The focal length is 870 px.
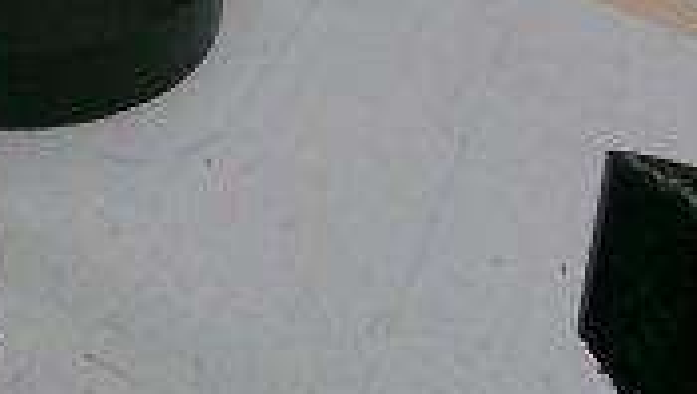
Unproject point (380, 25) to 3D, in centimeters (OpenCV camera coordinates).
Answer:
(1.1, -6.6, 34.9)

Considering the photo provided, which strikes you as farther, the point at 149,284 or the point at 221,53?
the point at 221,53

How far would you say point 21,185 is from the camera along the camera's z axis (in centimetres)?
24.0

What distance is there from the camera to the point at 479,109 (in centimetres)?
32.3

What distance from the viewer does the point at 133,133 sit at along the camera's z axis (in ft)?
0.880

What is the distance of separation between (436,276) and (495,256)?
0.076 ft

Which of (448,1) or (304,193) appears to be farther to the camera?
(448,1)

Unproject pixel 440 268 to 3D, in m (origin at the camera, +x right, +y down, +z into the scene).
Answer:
(0.026, 0.021, 0.260)

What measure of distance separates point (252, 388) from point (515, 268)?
3.75 inches

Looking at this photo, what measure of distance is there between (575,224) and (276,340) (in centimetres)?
11.4

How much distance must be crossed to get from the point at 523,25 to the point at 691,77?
0.221ft

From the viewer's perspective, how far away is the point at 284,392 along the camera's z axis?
214mm

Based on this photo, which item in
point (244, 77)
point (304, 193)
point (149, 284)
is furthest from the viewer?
point (244, 77)

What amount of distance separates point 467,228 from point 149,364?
11.3cm

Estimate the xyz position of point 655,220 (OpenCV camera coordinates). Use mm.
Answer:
(36, 3, 109)

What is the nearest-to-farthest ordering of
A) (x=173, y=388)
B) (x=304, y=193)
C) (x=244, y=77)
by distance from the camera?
(x=173, y=388) < (x=304, y=193) < (x=244, y=77)

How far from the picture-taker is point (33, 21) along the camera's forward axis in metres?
0.297

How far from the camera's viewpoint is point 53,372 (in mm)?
200

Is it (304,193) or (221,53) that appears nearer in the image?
(304,193)

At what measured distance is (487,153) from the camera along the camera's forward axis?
30.6 cm

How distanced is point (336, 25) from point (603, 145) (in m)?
0.107

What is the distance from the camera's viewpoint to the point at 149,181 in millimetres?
255

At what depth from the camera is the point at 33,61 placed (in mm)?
241
